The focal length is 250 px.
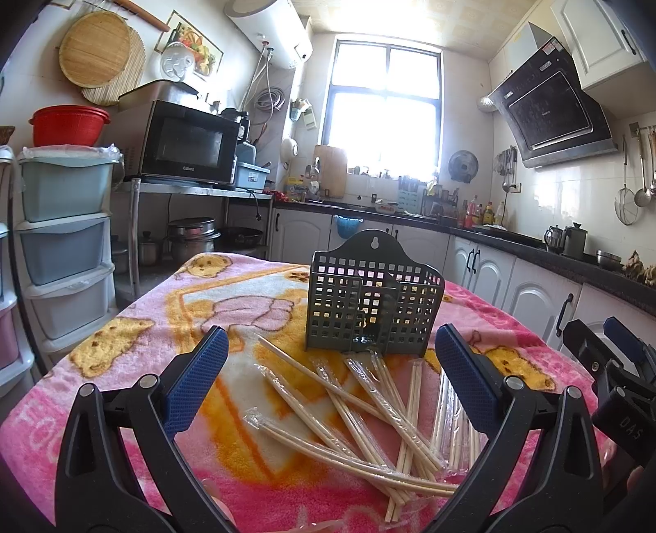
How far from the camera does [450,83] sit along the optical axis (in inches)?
72.15

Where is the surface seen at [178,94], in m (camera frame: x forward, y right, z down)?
(0.628, -0.522, -0.587)

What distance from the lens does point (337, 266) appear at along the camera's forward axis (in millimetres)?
371

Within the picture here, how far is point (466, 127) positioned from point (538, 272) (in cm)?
191.1

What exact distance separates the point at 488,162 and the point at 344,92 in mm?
1555

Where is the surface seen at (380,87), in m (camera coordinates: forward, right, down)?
(2.052, 0.533, -1.734)

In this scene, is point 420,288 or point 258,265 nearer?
point 420,288

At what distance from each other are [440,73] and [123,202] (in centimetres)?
286.5

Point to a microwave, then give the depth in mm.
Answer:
[185,144], 703 mm

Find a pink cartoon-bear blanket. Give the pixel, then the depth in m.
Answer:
(123, 361), 0.207 m

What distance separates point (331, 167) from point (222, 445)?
2193 millimetres

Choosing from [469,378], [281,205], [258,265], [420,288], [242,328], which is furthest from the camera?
[281,205]

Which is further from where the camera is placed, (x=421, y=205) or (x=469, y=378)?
(x=421, y=205)

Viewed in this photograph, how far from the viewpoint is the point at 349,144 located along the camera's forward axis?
7.169 ft

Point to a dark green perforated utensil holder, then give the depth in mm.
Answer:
[374,296], 321 mm

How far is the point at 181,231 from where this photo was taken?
0.929 meters

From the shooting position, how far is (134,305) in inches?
13.13

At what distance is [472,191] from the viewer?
6.383 ft

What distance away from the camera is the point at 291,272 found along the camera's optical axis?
0.667 metres

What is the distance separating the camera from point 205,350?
3.34 inches
